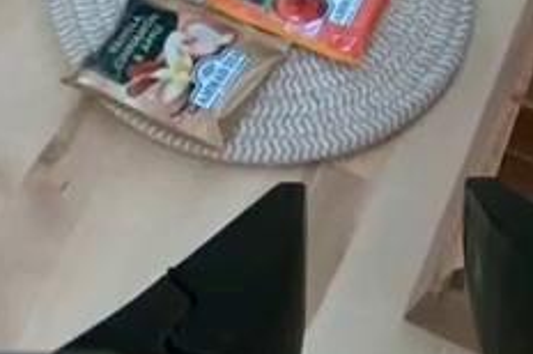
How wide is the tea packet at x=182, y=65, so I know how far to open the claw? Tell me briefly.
Something like 70 mm.
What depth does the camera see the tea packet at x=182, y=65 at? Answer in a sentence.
It's 315 mm away.
